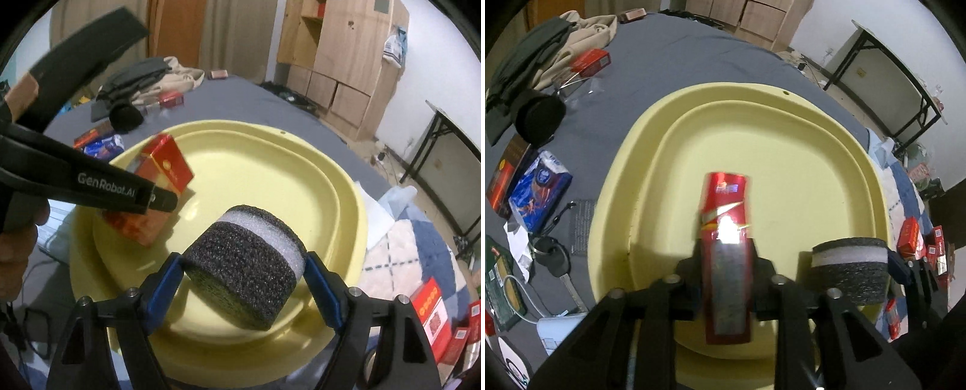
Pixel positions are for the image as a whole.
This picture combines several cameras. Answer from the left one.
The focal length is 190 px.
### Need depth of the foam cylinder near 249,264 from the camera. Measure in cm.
Approximately 9 cm

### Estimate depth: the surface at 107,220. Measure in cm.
Approximately 11 cm

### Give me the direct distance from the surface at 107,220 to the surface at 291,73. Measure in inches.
Approximately 99 in

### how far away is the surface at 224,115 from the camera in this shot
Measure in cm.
Approximately 40 cm

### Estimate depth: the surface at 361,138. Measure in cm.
Approximately 163 cm

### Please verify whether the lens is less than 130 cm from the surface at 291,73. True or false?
False

